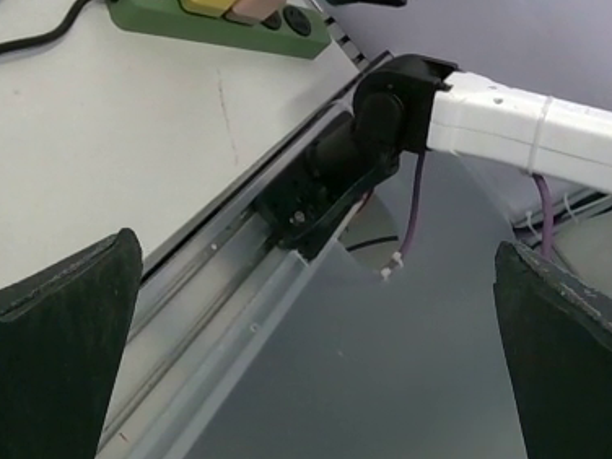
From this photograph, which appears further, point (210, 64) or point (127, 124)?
point (210, 64)

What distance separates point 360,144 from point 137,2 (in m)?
0.21

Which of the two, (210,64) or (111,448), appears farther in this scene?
(210,64)

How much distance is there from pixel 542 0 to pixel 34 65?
21.58 inches

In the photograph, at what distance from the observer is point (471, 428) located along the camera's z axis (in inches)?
22.82

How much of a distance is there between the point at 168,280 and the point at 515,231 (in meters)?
0.54

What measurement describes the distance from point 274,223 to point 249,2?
19.2 centimetres

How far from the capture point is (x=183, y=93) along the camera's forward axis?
526 millimetres

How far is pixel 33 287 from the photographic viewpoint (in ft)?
0.37

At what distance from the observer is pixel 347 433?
479 mm

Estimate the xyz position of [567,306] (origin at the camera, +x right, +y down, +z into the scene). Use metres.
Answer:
(0.042, 0.012, 0.101)

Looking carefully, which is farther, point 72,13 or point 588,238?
point 588,238

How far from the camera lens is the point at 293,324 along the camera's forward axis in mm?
492

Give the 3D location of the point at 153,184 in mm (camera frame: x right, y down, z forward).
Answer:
(-109, -33, 463)

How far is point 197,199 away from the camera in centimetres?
48.7

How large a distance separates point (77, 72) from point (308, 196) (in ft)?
0.67

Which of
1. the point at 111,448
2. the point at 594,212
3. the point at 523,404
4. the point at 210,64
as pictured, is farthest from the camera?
the point at 594,212

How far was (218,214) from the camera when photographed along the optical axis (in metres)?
0.50

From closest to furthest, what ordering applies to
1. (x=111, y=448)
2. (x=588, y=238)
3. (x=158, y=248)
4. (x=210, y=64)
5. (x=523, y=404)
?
1. (x=523, y=404)
2. (x=111, y=448)
3. (x=158, y=248)
4. (x=210, y=64)
5. (x=588, y=238)

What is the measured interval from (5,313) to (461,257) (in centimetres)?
64.3

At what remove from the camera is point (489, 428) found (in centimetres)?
59.7

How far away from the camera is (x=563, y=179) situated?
45.0cm

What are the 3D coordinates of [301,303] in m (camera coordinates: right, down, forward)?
(-0.003, 0.057, 0.508)
